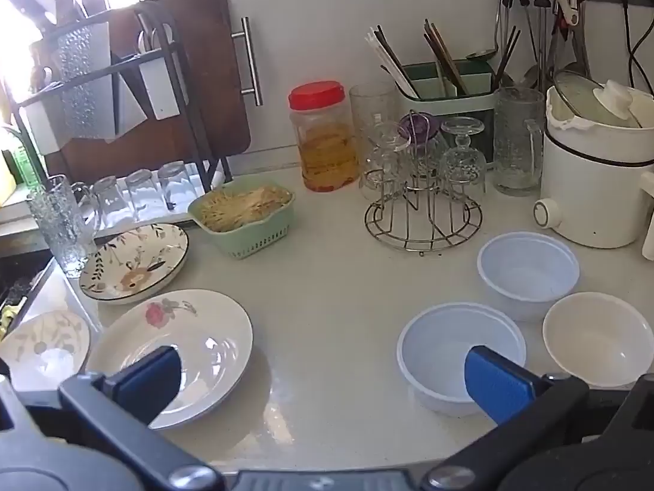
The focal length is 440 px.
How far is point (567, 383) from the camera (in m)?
0.082
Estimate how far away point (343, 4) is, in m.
0.659
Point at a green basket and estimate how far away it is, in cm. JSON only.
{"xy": [251, 237], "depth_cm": 59.1}
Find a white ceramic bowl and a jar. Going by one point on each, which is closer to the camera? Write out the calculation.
White ceramic bowl: pixel (434, 345), depth ≈ 42.2 cm
Jar: pixel (318, 105), depth ≈ 67.4 cm
Depths: 42.2 < 67.4
Closer to the camera: white ceramic bowl
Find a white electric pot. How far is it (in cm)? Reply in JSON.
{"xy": [596, 202], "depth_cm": 47.2}
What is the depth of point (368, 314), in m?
0.494
